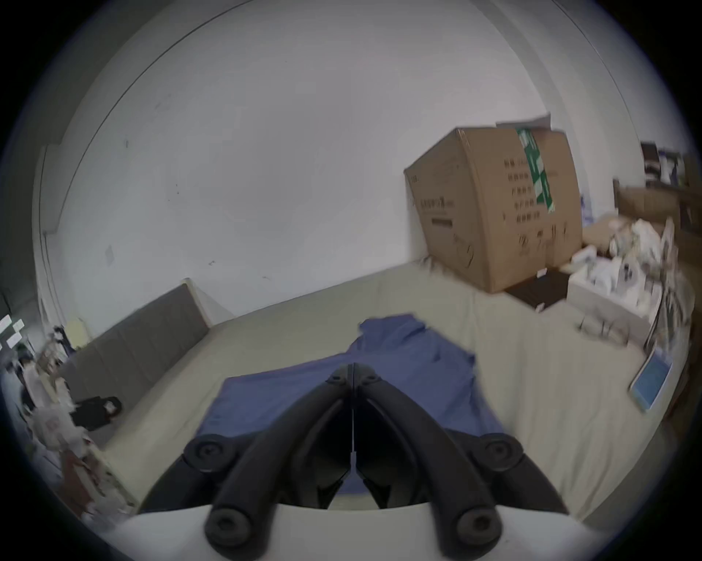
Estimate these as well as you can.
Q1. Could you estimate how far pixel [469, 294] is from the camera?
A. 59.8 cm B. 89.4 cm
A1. A.

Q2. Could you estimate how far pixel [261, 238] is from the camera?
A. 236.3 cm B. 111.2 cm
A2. B.

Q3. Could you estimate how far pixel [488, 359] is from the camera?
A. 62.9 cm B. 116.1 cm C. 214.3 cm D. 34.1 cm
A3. D.

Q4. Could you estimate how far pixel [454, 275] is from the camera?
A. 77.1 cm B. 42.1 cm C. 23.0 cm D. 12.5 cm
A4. A.

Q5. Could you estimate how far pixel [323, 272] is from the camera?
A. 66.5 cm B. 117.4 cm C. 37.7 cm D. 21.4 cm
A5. B.

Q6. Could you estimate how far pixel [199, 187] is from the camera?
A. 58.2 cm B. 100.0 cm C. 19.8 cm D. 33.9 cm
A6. B.

